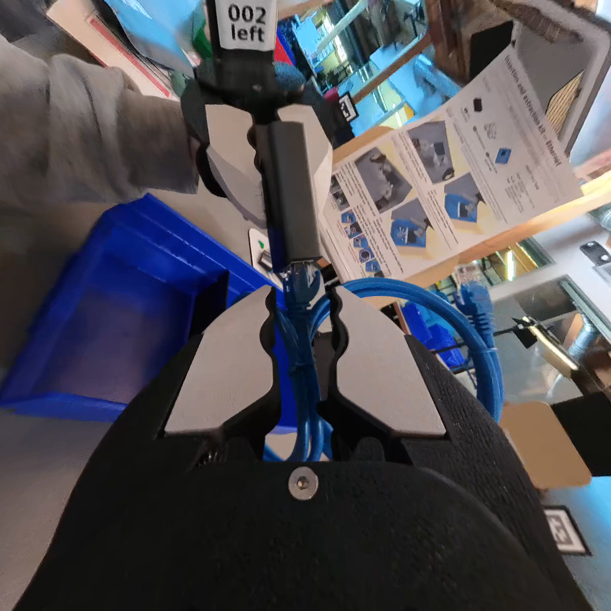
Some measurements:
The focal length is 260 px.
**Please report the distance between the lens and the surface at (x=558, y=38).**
15.3 inches

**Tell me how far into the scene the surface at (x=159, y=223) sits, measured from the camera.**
11.6 inches

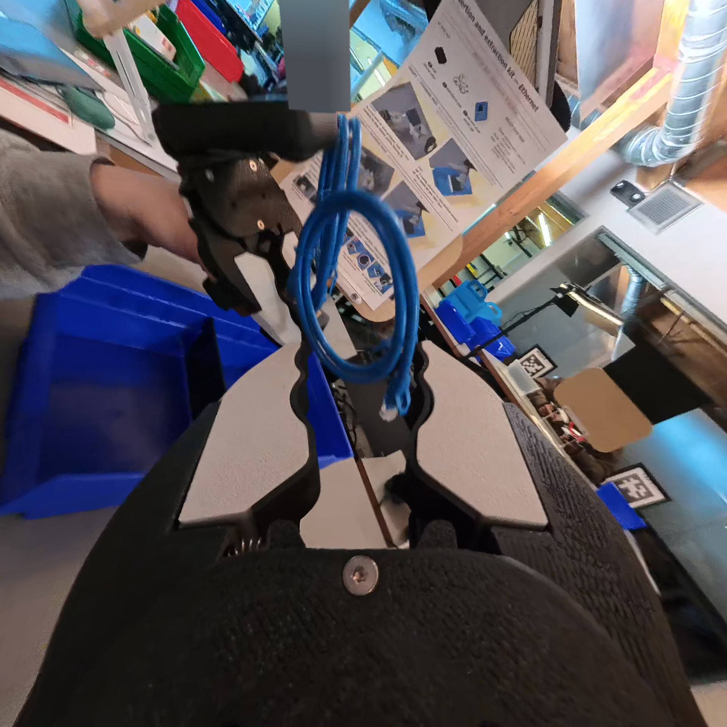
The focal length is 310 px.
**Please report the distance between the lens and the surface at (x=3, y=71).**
15.9 inches

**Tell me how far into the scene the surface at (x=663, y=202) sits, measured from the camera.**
119.8 inches

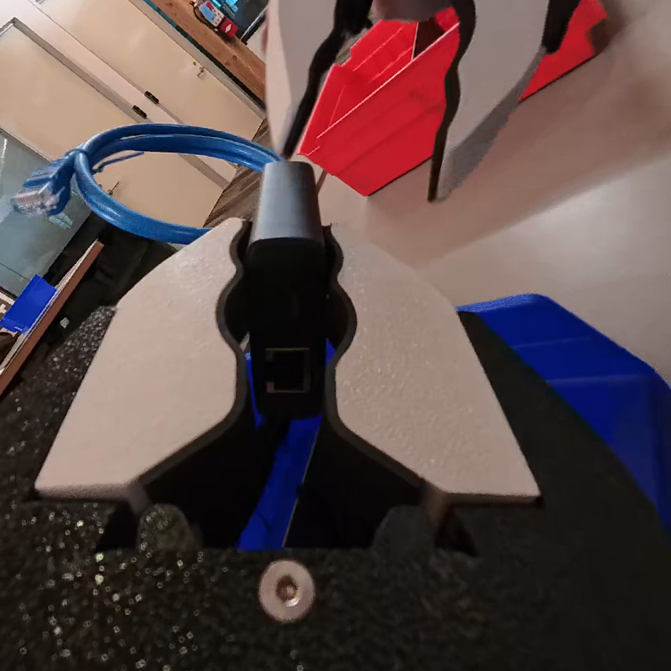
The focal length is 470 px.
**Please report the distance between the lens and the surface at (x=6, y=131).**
130.2 inches

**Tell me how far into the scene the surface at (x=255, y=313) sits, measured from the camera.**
4.3 inches

